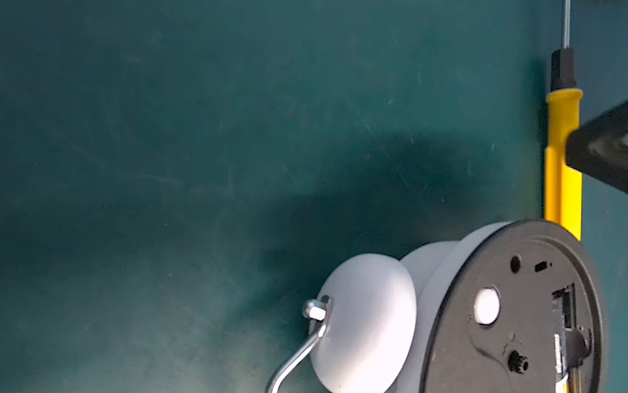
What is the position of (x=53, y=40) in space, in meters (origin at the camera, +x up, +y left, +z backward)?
(0.036, 0.068, -0.149)

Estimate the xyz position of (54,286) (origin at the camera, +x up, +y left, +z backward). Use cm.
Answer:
(-2.5, 7.2, -14.2)

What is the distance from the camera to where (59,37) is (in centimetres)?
14.9

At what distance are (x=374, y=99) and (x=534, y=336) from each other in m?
0.108

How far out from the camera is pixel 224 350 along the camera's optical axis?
163mm

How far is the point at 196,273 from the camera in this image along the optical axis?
0.161 meters

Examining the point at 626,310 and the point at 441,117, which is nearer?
the point at 441,117

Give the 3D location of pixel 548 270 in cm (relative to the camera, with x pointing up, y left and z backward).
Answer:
(-2.6, -9.0, -17.1)

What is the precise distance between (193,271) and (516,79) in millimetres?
180

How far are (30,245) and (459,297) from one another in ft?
0.408

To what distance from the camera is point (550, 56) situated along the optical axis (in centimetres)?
25.6

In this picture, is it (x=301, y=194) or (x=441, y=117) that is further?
(x=441, y=117)

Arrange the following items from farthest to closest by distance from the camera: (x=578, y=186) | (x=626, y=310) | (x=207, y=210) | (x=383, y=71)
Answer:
(x=626, y=310)
(x=578, y=186)
(x=383, y=71)
(x=207, y=210)

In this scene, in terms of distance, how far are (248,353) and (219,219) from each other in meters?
0.044

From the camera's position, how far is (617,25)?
0.289 meters

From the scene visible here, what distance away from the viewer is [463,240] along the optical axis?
0.527 ft

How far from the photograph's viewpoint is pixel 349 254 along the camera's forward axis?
18.8 cm

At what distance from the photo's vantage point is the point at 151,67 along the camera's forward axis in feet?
0.524

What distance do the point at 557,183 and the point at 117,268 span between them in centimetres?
21.2

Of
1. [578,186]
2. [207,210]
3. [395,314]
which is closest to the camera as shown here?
[395,314]

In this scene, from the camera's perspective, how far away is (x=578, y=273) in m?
0.181

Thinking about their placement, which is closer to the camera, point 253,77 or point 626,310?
point 253,77

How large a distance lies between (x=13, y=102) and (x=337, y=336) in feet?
0.346
